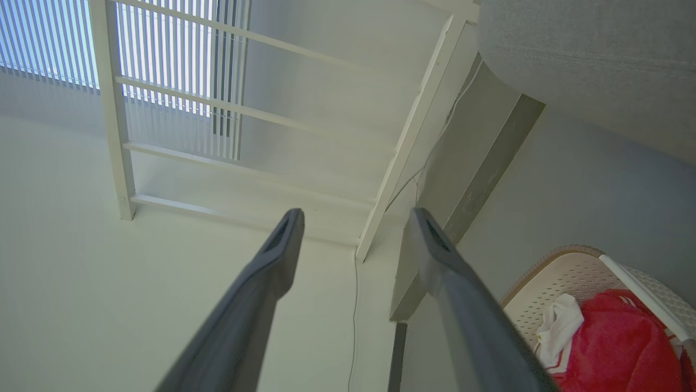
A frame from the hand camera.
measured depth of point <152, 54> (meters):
0.711
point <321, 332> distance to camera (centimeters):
94.8
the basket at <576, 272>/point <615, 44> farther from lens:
basket at <576, 272>
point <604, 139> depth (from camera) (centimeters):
45.0
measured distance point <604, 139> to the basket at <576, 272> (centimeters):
26.0
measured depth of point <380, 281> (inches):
40.7
